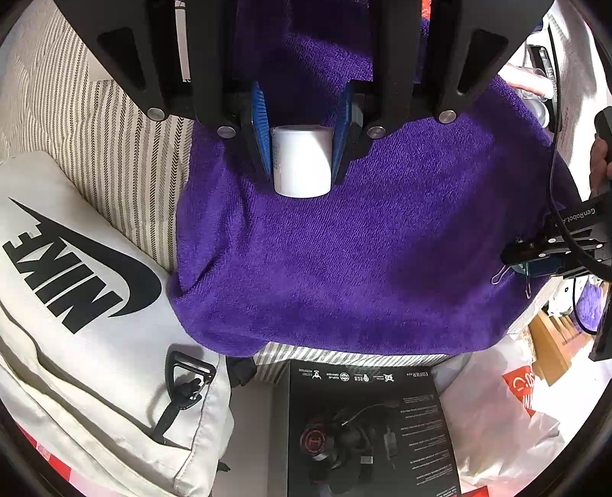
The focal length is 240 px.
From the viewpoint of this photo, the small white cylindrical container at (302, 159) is 9.8 cm away.
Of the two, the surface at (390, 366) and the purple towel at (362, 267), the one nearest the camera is the purple towel at (362, 267).
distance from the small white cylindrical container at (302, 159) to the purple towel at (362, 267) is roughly 9.6 cm
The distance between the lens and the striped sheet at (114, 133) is 11.2 cm.
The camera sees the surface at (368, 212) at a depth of 14.2 cm.
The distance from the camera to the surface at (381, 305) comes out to 18.2 cm.
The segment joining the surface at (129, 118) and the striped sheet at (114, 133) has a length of 1.8 cm.
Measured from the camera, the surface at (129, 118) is 10.8 cm away.
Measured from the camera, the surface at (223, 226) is 13.5 cm away.
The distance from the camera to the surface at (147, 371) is 10.2 cm.
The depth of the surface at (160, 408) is 9.5 cm.
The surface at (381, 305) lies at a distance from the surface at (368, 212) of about 8.6 cm.
